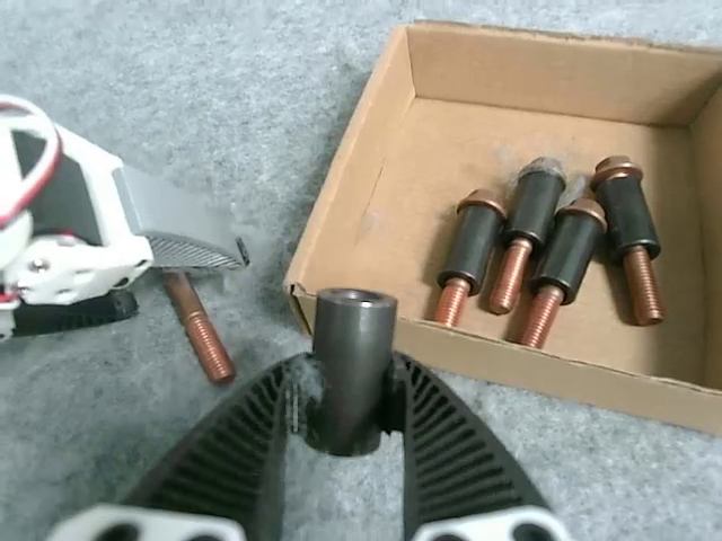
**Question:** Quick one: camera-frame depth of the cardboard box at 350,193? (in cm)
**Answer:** 19.9cm

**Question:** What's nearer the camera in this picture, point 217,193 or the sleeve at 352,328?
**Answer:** the sleeve at 352,328

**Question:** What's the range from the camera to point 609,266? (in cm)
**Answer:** 20.2cm

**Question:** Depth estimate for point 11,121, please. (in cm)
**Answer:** 13.4cm

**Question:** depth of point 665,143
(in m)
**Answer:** 0.236m

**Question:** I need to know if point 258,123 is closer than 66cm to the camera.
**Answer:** yes

